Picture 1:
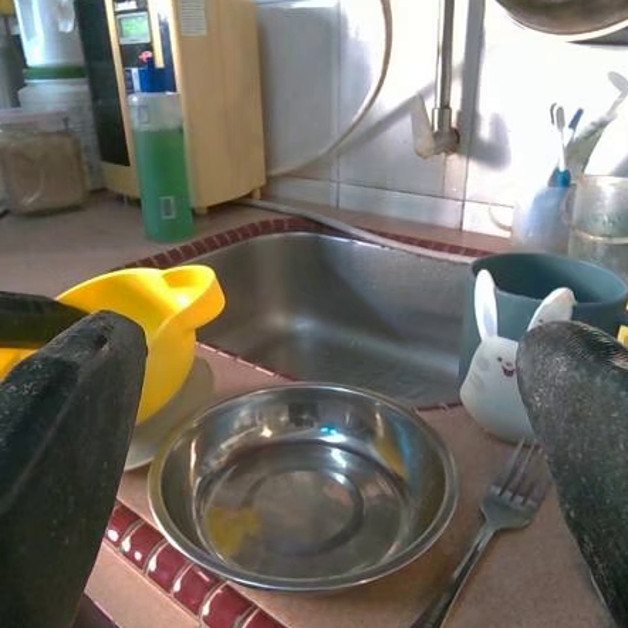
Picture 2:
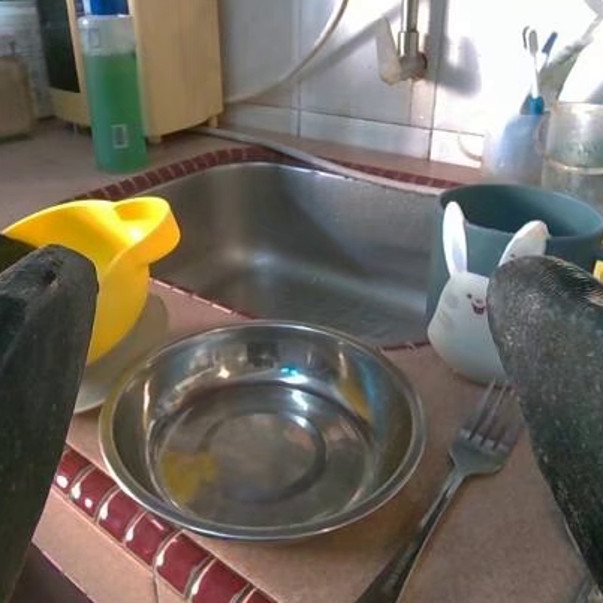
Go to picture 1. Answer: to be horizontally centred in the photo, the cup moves left.
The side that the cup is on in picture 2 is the right.
